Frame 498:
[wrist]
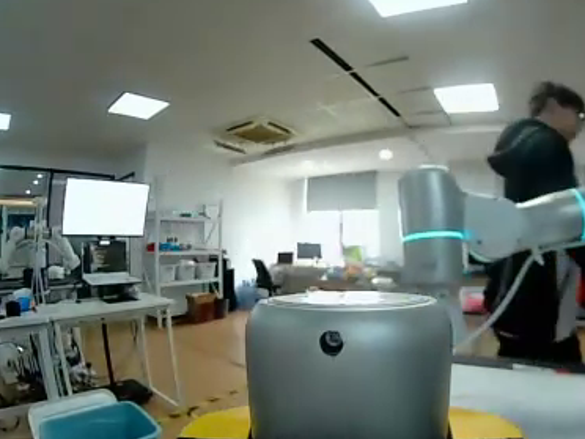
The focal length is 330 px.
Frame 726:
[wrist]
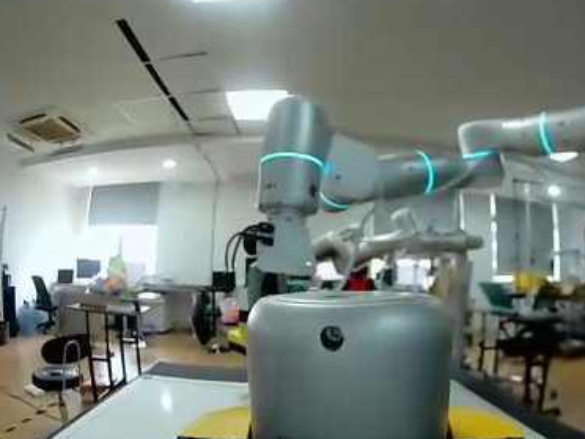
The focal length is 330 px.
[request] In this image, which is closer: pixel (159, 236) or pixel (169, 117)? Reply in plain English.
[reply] Pretty sure it's pixel (169, 117).
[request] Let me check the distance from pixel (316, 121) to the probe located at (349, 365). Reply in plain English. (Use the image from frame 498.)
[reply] About 428 cm, straight-line.
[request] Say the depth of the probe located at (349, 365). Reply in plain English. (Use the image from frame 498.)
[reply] The probe located at (349, 365) sits about 6 cm away.
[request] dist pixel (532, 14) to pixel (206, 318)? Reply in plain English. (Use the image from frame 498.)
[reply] 493 cm
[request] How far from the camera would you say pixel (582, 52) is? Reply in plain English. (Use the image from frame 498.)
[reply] The camera is 160 cm from pixel (582, 52).
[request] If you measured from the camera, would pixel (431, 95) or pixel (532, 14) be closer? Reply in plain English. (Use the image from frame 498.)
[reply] Pixel (532, 14), I think.
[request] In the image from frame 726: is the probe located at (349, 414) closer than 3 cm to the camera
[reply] no
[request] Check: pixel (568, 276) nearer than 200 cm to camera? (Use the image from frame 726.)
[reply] no
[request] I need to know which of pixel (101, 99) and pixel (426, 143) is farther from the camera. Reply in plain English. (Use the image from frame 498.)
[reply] That would be pixel (426, 143).
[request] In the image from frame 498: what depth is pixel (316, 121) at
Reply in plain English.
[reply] Depth: 414 cm.
